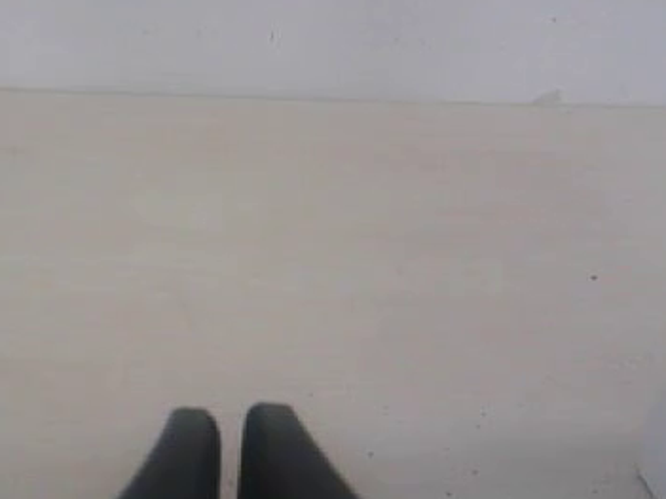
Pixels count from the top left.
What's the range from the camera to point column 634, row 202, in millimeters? 643mm
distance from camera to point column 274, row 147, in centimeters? 65.5cm
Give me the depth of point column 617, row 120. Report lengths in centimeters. 76.2cm
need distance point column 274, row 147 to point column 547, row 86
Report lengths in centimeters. 24.6cm
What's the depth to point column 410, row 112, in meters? 0.736m
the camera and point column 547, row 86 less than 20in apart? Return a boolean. false
